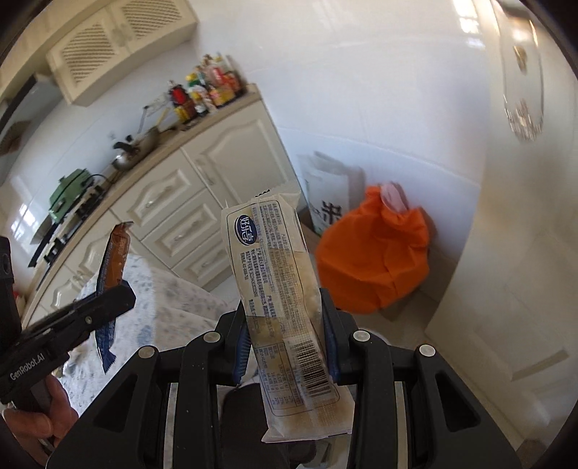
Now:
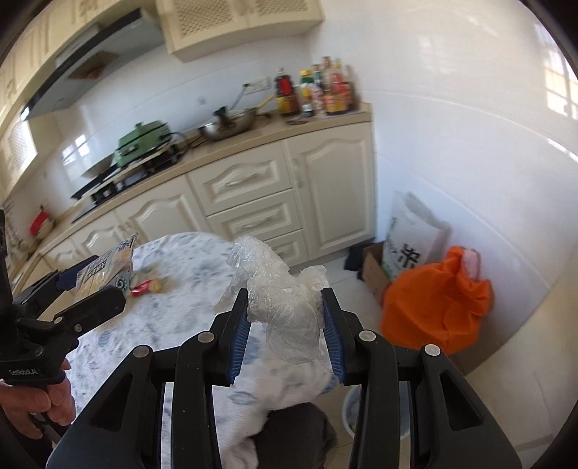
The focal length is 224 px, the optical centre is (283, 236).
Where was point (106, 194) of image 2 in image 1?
[54, 252]
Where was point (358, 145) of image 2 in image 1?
[255, 125]
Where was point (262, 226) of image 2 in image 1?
[191, 232]
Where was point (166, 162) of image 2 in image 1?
[95, 204]
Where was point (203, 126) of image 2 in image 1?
[115, 160]
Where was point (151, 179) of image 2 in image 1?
[84, 224]
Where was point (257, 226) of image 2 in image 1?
[187, 234]
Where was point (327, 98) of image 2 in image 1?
[212, 93]
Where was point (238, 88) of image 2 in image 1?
[140, 112]
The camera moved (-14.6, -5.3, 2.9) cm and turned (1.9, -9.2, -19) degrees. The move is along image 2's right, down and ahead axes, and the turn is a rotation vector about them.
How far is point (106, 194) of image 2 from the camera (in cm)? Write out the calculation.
Same point in image 1: (54, 252)
Lens distortion: too large to triangulate
Depth by eye ≈ 82.0 cm
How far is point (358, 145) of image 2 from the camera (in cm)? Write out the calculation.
Same point in image 1: (255, 125)
Lens distortion: too large to triangulate
Depth by eye ≈ 88.2 cm
